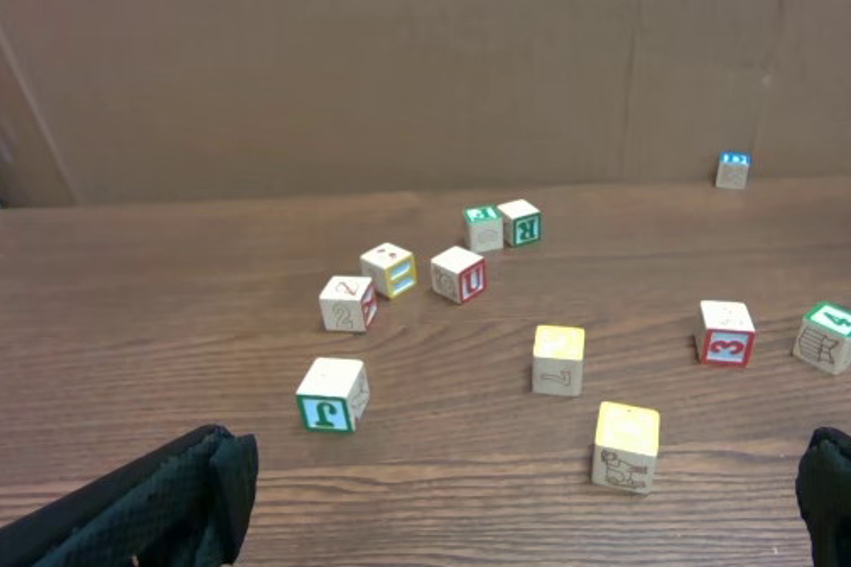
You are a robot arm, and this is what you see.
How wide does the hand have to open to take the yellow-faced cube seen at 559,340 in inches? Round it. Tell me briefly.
Close to 1 inch.
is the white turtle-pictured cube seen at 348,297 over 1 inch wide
Yes.
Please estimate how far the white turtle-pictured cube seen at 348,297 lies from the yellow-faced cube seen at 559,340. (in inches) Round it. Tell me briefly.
Roughly 6 inches.
